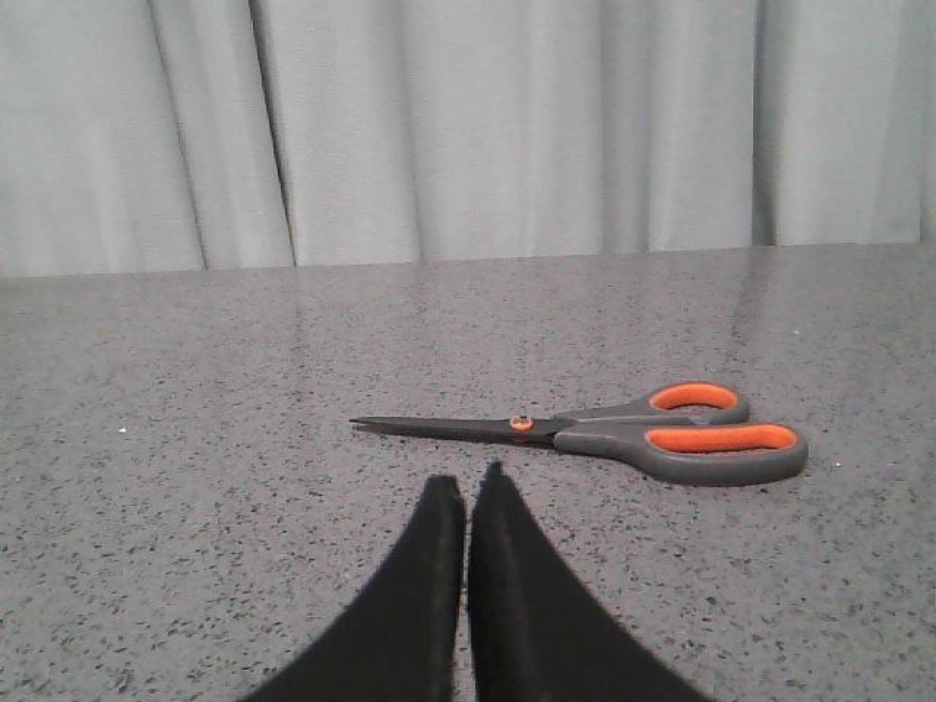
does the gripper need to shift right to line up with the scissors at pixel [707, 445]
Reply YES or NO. YES
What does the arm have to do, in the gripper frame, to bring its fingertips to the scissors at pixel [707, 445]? right by 107 mm, down by 90 mm and forward by 179 mm
